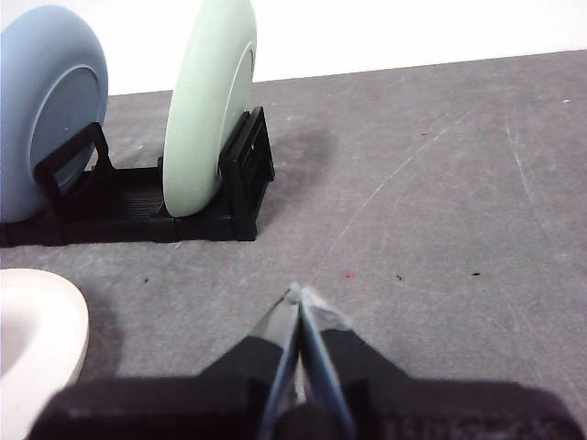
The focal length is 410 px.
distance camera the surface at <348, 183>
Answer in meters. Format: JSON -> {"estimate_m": 0.416}
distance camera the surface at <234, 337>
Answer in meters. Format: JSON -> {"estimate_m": 0.271}
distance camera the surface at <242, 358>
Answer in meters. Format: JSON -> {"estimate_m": 0.085}
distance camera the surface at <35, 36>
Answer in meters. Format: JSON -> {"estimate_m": 0.302}
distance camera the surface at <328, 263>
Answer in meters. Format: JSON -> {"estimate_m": 0.320}
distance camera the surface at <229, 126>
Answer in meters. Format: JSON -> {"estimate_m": 0.327}
